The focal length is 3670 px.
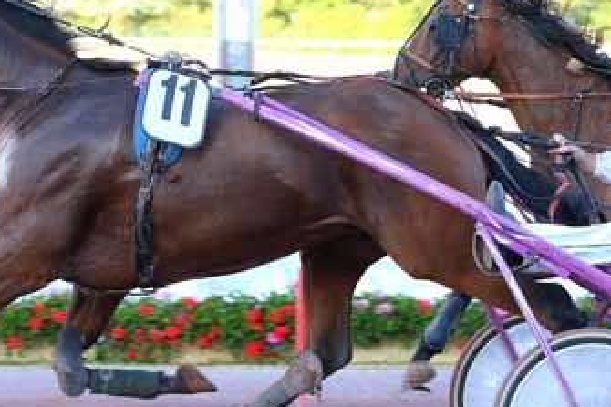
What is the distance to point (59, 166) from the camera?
1282cm

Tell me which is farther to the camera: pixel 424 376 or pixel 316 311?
pixel 424 376

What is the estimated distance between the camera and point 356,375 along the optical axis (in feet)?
63.9

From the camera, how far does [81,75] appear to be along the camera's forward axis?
1365 cm

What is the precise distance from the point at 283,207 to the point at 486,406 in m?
1.15

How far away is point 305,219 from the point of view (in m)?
12.9

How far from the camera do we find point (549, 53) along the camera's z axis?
53.7ft

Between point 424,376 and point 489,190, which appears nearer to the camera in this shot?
point 489,190

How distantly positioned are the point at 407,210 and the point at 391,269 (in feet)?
28.7

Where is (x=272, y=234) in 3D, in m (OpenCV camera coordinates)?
(-0.12, 0.11, 12.94)

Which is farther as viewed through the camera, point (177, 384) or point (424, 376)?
point (424, 376)

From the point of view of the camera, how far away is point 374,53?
63.7m

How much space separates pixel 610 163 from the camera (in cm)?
1257

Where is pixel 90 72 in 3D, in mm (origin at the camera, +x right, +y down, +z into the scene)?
(-805, -491, 13715)

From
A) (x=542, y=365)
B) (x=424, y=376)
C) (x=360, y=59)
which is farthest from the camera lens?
(x=360, y=59)

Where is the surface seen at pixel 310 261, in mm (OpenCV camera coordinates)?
(21, 220, 13827)

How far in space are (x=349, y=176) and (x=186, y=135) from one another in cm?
58

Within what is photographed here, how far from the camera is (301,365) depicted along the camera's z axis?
13200mm

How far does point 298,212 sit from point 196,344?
7322 mm

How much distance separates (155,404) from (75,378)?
4.35 meters

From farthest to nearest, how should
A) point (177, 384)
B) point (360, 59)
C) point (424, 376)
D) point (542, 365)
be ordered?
point (360, 59), point (424, 376), point (177, 384), point (542, 365)

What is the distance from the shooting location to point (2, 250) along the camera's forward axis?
501 inches

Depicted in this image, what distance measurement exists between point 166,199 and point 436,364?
24.7ft
